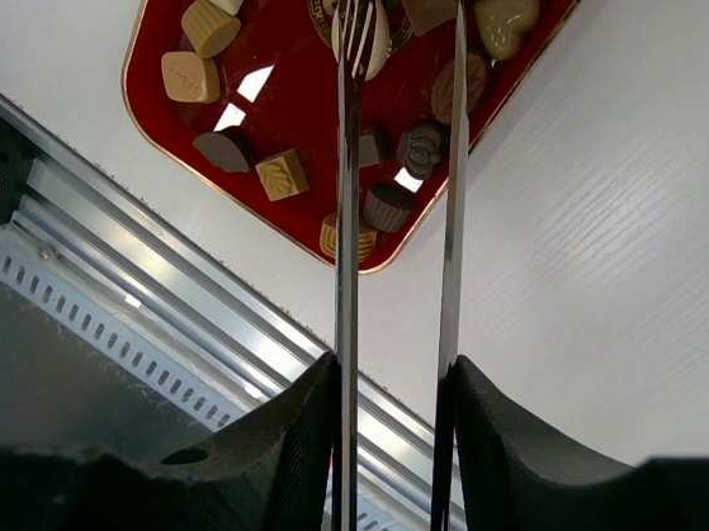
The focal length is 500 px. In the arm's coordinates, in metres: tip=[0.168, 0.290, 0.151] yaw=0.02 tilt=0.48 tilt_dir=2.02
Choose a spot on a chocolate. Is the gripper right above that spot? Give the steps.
Chocolate: pixel (390, 203)
Spot straight below the gripper: (452, 229)
Error right in the picture ≈ -0.030 m
Error up in the picture ≈ 0.018 m
Picture right, in the arm's axes = (cos(yaw), sin(yaw)) = (cos(0.02), sin(0.02)) = (1.000, 0.020)
Picture up, in the arm's axes = (-sin(yaw), cos(yaw)) = (-0.020, 1.000)
Move = error right × picture right + error up × picture up = -0.030 × (1.000, 0.020) + 0.018 × (-0.020, 1.000) = (-0.030, 0.017) m
New position = tip + move = (0.168, 0.290) + (-0.030, 0.017) = (0.138, 0.307) m
Distance to move = √((-0.030)² + 0.017²) = 0.034 m
Lined up (within 0.02 m)? 0.034 ≥ 0.02, so no
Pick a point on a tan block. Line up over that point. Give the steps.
Tan block: pixel (282, 175)
Spot straight below the gripper: (452, 229)
Error right in the picture ≈ -0.087 m
Error up in the picture ≈ 0.030 m
Picture right, in the arm's axes = (cos(yaw), sin(yaw)) = (cos(0.02), sin(0.02)) = (1.000, 0.020)
Picture up, in the arm's axes = (-sin(yaw), cos(yaw)) = (-0.020, 1.000)
Move = error right × picture right + error up × picture up = -0.087 × (1.000, 0.020) + 0.030 × (-0.020, 1.000) = (-0.088, 0.028) m
New position = tip + move = (0.168, 0.290) + (-0.088, 0.028) = (0.080, 0.318) m
Distance to move = √((-0.088)² + 0.028²) = 0.092 m
Lined up before the move (within 0.02 m)? 0.092 ≥ 0.02, so no
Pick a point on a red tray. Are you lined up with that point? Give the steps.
Red tray: pixel (293, 114)
Spot straight below the gripper: (452, 229)
Error right in the picture ≈ -0.085 m
Error up in the picture ≈ 0.058 m
Picture right, in the arm's axes = (cos(yaw), sin(yaw)) = (cos(0.02), sin(0.02)) = (1.000, 0.020)
Picture up, in the arm's axes = (-sin(yaw), cos(yaw)) = (-0.020, 1.000)
Move = error right × picture right + error up × picture up = -0.085 × (1.000, 0.020) + 0.058 × (-0.020, 1.000) = (-0.086, 0.056) m
New position = tip + move = (0.168, 0.290) + (-0.086, 0.056) = (0.082, 0.346) m
Distance to move = √((-0.086)² + 0.056²) = 0.103 m
Lined up (within 0.02 m)? 0.103 ≥ 0.02, so no
